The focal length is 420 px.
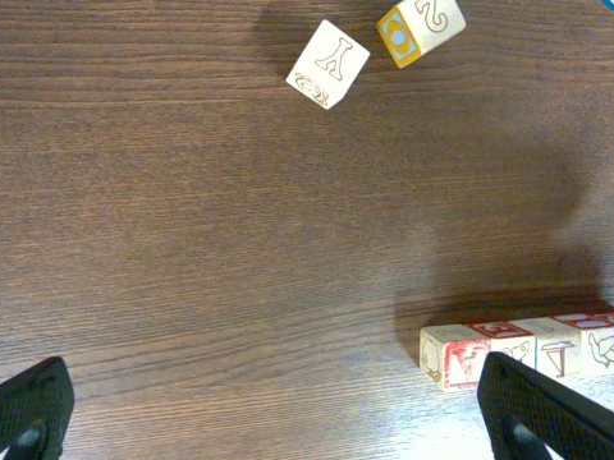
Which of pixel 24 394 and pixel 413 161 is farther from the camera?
pixel 413 161

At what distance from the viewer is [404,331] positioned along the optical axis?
0.27 m

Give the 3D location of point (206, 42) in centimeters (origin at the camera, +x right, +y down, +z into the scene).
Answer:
(-5.8, -10.8, 23.5)

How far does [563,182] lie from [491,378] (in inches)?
9.61

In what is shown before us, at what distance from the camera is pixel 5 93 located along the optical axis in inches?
8.46

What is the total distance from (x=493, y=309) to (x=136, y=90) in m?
0.26

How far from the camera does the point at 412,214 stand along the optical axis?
0.879 feet

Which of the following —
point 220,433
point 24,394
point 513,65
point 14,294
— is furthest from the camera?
point 513,65

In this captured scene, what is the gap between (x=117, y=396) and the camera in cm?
23.9

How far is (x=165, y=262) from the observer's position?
0.24 meters

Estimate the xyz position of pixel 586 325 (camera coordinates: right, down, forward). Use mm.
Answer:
(176, 60, 273)

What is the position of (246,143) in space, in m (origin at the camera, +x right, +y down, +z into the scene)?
(-0.036, -0.051, 0.244)

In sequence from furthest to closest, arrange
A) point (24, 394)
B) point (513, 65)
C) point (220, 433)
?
point (513, 65), point (220, 433), point (24, 394)

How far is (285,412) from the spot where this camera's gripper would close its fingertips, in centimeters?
18.5

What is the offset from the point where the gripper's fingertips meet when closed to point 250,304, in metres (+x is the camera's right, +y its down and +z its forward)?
(-0.028, 0.012, 0.156)

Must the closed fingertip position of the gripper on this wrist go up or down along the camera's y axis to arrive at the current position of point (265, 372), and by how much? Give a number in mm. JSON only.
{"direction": "down", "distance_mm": 55}

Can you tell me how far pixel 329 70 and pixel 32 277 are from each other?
20.1 cm

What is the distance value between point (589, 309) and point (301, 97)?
246mm

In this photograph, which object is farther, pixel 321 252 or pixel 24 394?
pixel 321 252

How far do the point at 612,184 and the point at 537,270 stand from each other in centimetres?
7.9

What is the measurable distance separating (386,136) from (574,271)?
0.16 m

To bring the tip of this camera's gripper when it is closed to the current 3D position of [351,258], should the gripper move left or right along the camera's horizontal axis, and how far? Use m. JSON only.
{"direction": "right", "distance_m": 0.034}

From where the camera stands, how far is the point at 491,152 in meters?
0.28

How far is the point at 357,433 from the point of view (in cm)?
27.2

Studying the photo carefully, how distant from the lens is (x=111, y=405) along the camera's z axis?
0.783 feet

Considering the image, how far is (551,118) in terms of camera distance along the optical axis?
283 millimetres
